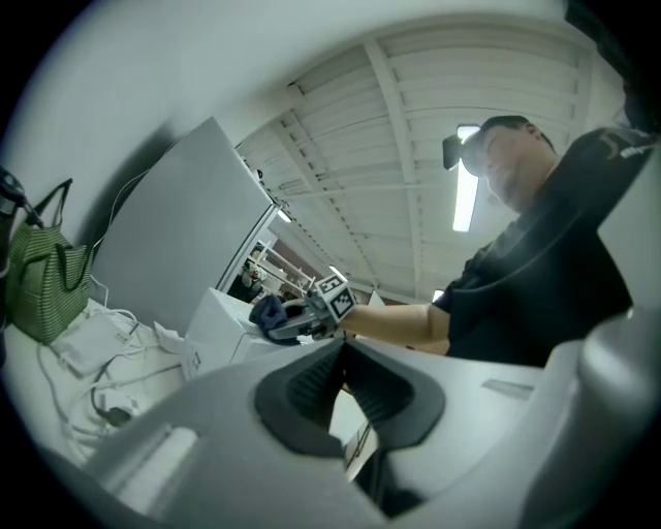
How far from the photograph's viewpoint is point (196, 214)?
45.7cm

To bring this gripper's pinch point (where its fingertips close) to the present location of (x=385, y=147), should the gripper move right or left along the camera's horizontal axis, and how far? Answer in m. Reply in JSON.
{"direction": "right", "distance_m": 0.549}

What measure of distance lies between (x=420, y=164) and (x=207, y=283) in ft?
6.993

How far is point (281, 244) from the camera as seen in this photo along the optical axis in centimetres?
427.5

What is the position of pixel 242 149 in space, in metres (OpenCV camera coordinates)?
(-1.729, -2.098, 2.258)

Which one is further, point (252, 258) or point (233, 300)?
point (252, 258)

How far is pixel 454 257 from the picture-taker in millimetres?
2530

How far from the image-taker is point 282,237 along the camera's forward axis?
4149 millimetres

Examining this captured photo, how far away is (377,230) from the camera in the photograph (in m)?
2.928

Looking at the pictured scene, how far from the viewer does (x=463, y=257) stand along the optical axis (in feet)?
7.914

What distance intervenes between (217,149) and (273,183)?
288.1cm

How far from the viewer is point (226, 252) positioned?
611mm

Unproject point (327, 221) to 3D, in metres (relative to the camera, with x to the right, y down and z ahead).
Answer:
(-0.173, -0.893, 3.319)

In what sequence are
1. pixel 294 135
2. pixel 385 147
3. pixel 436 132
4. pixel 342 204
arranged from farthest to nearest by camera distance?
pixel 342 204, pixel 294 135, pixel 385 147, pixel 436 132

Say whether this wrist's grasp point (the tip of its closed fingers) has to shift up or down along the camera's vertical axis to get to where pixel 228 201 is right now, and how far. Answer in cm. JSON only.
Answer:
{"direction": "up", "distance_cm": 31.0}

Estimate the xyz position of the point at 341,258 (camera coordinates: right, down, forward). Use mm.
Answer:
(166, -120, 4763)

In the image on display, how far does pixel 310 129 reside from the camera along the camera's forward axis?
1604 millimetres

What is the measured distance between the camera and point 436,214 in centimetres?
196.5

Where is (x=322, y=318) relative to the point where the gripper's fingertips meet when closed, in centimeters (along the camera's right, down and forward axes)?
(-3.5, 6.4, 20.5)

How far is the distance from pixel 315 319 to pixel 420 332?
0.885ft

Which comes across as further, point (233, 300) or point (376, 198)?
point (376, 198)

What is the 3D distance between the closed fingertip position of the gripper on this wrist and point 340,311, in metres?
0.218

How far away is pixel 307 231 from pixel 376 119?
3.248 metres

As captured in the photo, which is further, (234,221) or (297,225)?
(297,225)

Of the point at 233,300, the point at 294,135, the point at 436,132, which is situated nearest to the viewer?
the point at 233,300

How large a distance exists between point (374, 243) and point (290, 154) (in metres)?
2.367

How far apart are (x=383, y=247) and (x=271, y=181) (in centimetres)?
277.6
